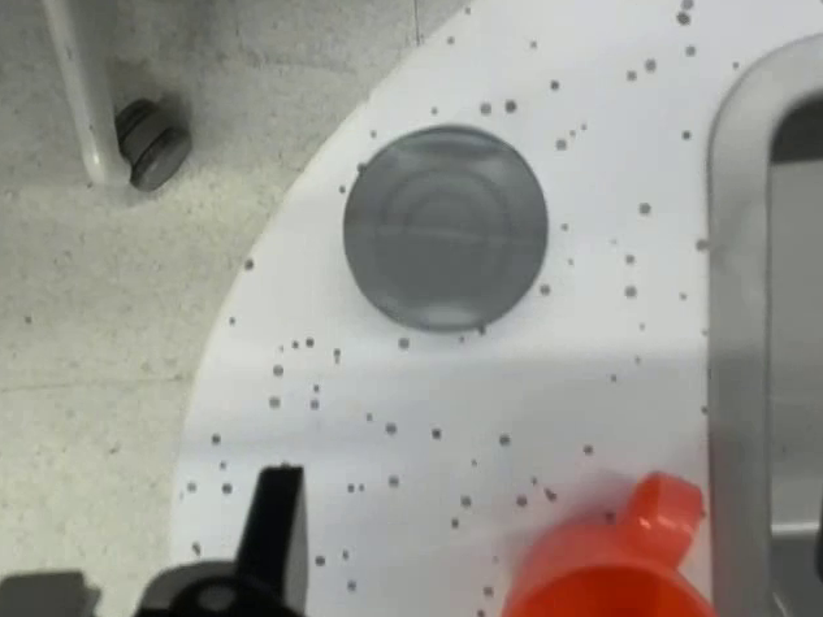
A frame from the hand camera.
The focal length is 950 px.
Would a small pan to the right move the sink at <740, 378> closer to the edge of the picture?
No.
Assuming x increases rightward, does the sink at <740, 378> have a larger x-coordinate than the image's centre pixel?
Yes.
